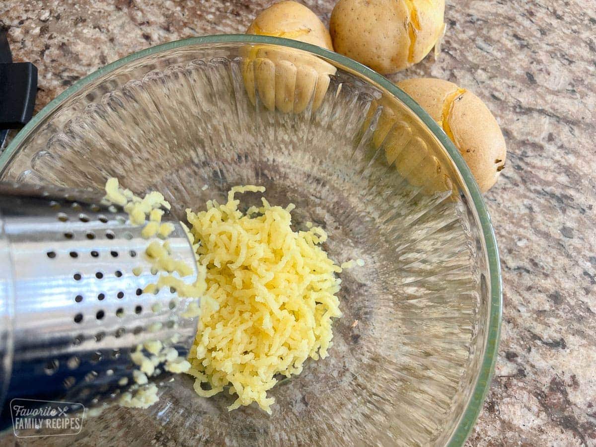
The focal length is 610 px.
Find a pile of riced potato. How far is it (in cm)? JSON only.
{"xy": [237, 296], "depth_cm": 36.2}
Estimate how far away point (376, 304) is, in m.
0.39
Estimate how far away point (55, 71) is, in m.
0.42
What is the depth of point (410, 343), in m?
0.37
